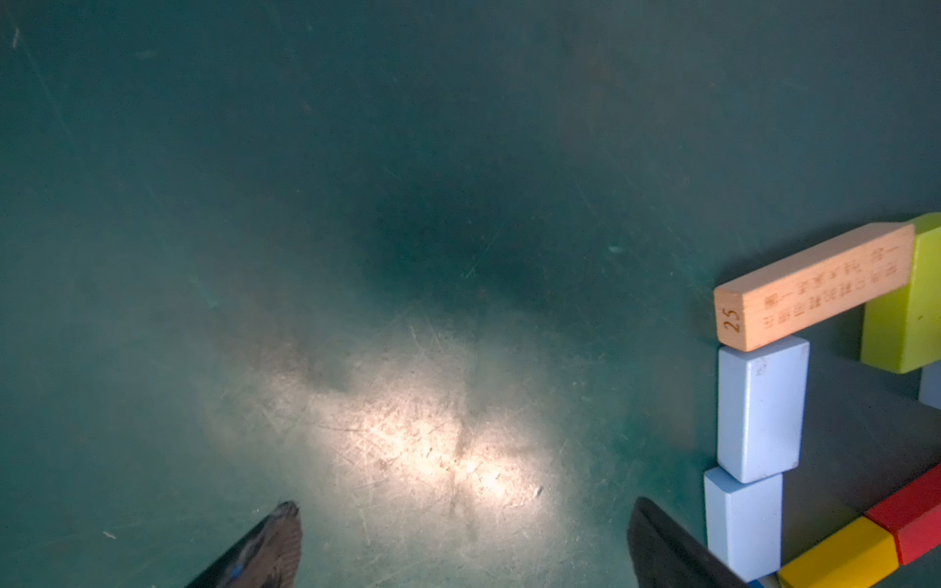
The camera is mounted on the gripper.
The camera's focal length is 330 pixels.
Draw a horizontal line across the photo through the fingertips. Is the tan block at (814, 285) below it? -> No
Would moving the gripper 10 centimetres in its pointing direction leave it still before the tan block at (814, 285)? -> No
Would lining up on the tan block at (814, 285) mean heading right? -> Yes
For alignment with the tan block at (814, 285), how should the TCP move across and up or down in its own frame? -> 13.6 centimetres right and 3.6 centimetres up
